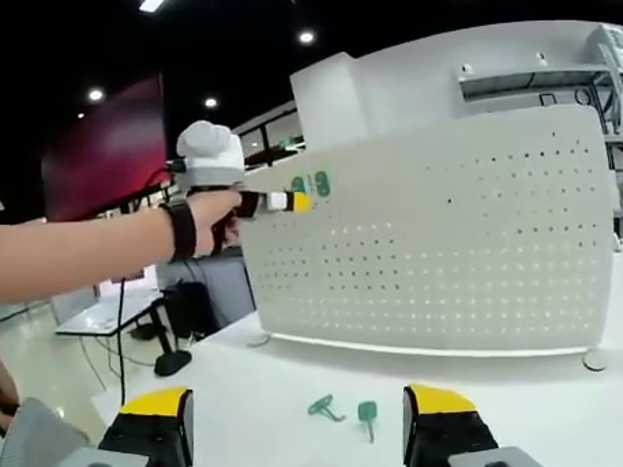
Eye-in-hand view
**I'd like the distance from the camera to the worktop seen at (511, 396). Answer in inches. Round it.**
11 in.

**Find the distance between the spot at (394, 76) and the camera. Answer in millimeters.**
2597 mm.

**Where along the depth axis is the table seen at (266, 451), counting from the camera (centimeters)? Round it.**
28 cm.

